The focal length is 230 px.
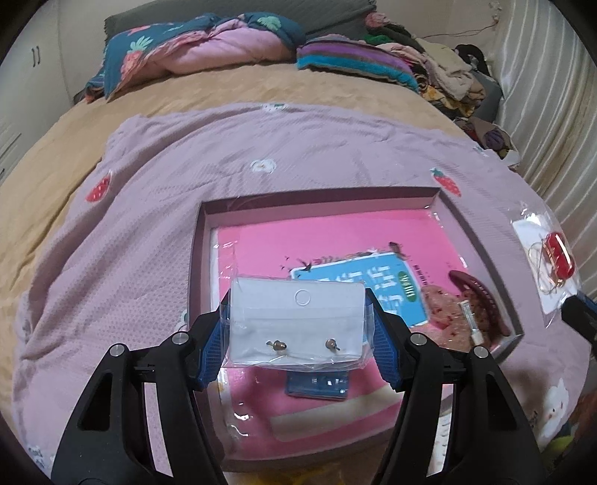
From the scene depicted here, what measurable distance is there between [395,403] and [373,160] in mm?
330

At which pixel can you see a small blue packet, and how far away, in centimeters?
(317,384), 13.2 centimeters

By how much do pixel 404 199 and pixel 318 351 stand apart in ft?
0.784

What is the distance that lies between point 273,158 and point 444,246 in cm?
25.9

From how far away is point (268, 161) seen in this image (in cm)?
30.3

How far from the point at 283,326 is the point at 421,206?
0.270 m

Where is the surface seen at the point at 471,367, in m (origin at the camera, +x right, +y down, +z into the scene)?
(0.060, 0.045, 0.053)

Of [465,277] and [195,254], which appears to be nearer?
[195,254]

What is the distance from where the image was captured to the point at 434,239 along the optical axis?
0.256m

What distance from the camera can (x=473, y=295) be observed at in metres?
0.184

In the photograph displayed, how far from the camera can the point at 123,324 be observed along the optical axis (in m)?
0.152

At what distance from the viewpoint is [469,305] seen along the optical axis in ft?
0.555

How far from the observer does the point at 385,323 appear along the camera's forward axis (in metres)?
0.085

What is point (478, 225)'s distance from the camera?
0.909ft

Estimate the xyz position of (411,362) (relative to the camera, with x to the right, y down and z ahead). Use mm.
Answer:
(40, 43, 65)

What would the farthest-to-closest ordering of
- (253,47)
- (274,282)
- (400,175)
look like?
(253,47)
(400,175)
(274,282)

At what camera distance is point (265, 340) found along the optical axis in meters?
0.090

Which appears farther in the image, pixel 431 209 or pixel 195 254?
pixel 431 209

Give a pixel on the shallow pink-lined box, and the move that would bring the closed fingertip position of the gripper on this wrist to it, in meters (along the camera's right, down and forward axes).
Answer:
[317,198], offset (0.021, -0.077, 0.110)

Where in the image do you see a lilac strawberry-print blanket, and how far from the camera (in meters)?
[149,224], 0.212 meters
